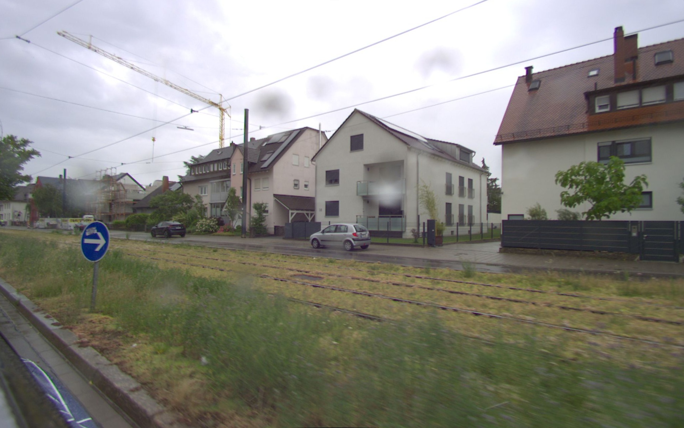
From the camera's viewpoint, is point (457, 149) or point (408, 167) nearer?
point (408, 167)

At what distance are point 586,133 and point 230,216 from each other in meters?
34.2

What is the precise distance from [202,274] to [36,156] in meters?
14.8

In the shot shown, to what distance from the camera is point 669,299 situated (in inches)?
288

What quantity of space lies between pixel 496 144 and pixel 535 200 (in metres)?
4.08

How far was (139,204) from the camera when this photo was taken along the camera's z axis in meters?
60.6

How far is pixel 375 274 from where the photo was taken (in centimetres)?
1096

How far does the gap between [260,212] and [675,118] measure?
31.4 meters

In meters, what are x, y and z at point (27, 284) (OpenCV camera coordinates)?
(-6.71, 1.51, 7.71)

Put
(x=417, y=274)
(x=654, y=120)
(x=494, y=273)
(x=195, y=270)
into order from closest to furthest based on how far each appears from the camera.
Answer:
(x=494, y=273) < (x=417, y=274) < (x=195, y=270) < (x=654, y=120)

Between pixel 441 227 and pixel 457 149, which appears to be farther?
pixel 457 149

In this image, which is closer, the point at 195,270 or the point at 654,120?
the point at 195,270

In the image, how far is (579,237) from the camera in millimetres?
16069

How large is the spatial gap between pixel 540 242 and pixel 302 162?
1122 inches

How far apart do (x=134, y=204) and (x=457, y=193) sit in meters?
59.7

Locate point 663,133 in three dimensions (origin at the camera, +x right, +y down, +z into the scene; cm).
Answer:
(1633, -381, 1773)

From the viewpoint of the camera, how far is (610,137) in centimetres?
1911

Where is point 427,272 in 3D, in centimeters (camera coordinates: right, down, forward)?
(279, 179, 1096)

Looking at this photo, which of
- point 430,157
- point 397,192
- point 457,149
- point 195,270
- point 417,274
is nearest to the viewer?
point 417,274

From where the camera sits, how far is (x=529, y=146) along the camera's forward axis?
21743 mm

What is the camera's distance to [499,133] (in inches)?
903

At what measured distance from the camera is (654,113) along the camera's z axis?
17.8 metres

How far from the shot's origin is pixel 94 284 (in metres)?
7.70
